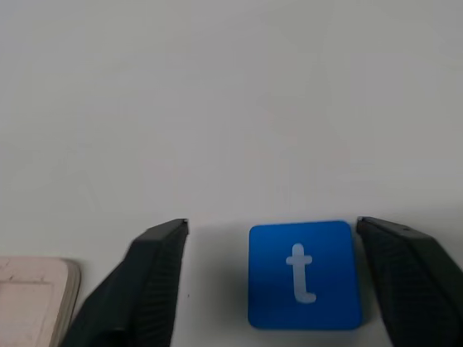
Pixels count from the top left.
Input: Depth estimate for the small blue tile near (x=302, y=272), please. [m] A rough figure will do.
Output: Around 0.11 m.
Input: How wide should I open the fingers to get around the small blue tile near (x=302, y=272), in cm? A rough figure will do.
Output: About 3 cm across.
